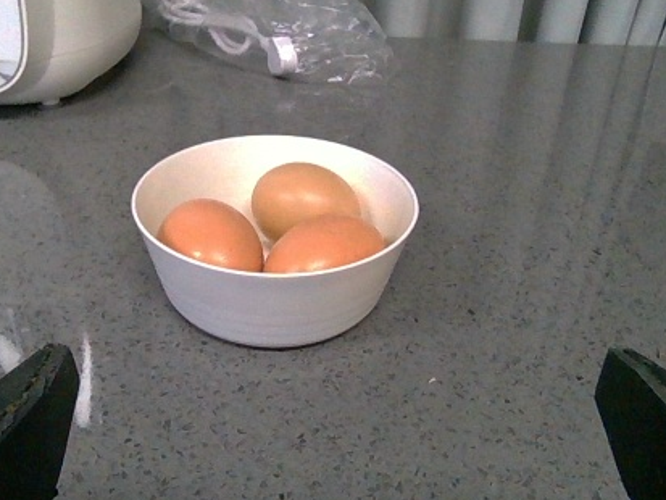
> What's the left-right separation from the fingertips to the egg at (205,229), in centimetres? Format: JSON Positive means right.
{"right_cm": -3.6}
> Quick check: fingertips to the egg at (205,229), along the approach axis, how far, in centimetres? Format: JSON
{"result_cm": 14.4}
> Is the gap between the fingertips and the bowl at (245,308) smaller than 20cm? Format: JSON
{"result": true}
